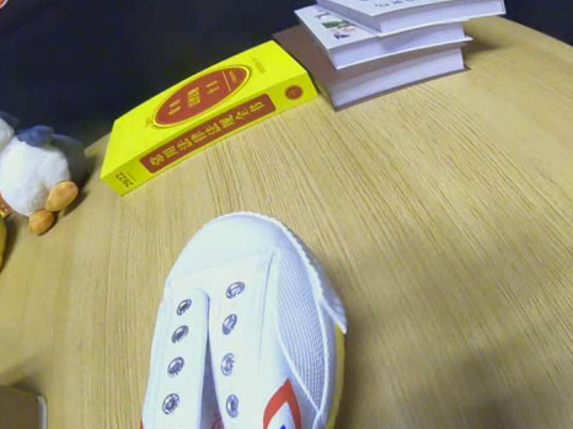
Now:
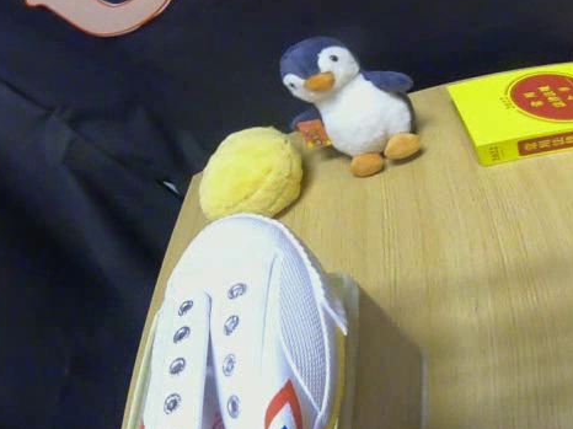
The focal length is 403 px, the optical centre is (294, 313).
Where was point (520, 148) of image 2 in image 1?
[146, 165]
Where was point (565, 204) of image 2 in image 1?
[178, 211]
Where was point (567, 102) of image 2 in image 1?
[204, 97]
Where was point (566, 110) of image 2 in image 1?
[198, 106]
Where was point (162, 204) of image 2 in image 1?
out of view
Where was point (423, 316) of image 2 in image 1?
[48, 363]
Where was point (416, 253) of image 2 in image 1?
[52, 301]
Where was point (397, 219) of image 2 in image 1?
[47, 269]
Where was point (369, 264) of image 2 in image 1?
[24, 320]
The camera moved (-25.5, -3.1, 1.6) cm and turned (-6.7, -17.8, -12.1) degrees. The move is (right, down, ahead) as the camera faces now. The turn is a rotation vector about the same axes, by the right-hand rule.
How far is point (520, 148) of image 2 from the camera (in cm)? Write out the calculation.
Same point in image 1: (146, 165)
Lens distortion: too large to triangulate
Depth by eye ≈ 38.1 cm
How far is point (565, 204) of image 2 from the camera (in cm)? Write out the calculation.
Same point in image 1: (178, 211)
Lens distortion: too large to triangulate
Depth by eye ≈ 34.7 cm
